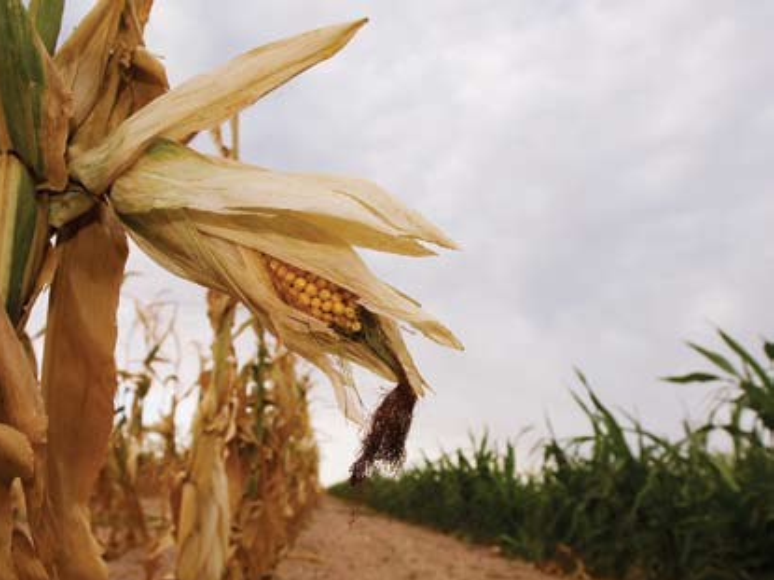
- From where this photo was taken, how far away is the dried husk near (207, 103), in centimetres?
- 69.6cm
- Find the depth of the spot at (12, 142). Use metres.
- 0.680m
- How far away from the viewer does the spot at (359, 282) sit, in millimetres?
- 650mm
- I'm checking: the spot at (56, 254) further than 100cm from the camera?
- no
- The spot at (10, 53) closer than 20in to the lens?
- no
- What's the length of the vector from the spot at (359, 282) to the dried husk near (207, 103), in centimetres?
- 14.9cm
